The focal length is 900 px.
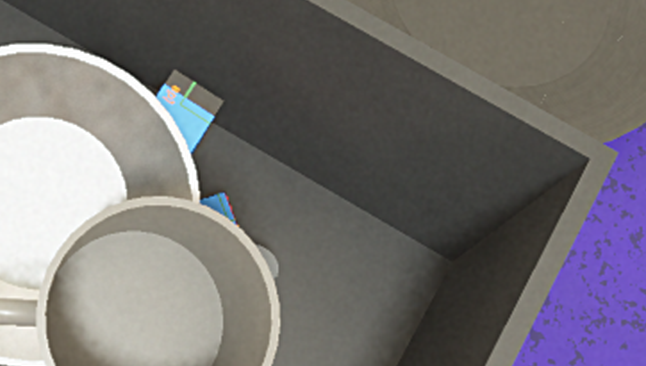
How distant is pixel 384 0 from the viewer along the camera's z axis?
0.621 meters

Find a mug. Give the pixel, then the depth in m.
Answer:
(149, 318), 0.393 m

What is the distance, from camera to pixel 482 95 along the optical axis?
0.418 m

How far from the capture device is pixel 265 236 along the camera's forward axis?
549 millimetres

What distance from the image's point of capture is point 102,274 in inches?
15.33

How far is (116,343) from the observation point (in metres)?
0.386

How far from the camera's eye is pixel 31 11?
56.0cm

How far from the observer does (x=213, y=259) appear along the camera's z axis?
0.380 metres

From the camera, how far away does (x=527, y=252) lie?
0.420 m
